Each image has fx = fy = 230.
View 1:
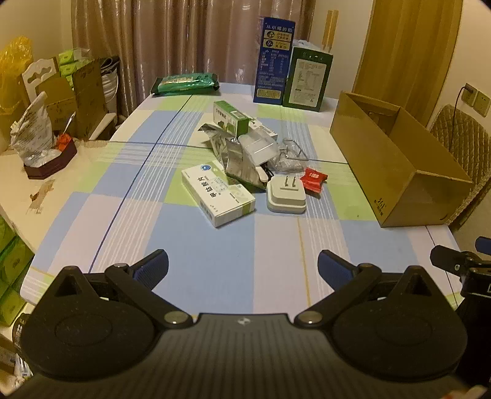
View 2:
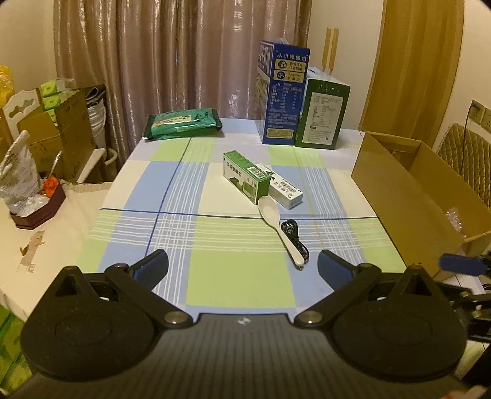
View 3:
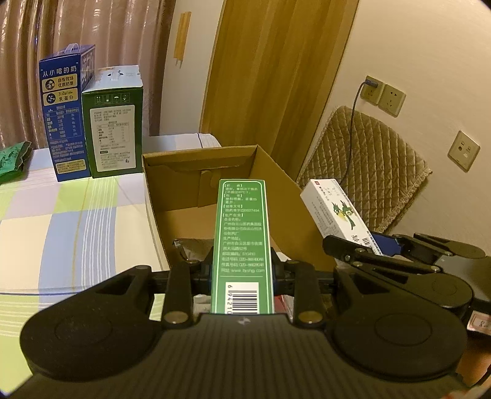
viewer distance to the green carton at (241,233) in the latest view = 12cm
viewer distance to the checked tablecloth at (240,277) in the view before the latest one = 32cm
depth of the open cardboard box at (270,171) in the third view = 40cm
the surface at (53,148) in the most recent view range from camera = 35cm
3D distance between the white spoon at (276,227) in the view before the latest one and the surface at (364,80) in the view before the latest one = 72cm
